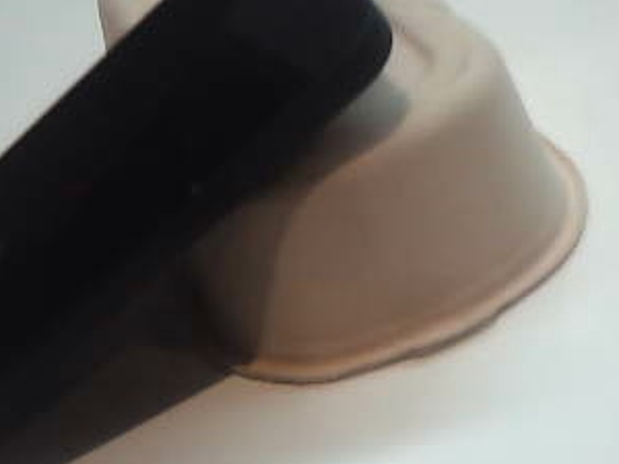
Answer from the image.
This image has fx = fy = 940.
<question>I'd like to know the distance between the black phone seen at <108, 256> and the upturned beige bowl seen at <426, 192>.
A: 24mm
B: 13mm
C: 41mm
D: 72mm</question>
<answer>D</answer>
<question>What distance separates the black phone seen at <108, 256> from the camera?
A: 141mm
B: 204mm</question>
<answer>B</answer>
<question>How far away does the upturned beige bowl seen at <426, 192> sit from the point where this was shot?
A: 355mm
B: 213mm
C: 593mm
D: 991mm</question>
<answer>B</answer>
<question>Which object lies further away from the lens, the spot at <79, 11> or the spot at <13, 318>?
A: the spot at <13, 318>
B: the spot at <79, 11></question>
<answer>B</answer>
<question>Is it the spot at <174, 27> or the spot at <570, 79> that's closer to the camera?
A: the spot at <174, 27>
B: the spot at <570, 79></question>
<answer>A</answer>
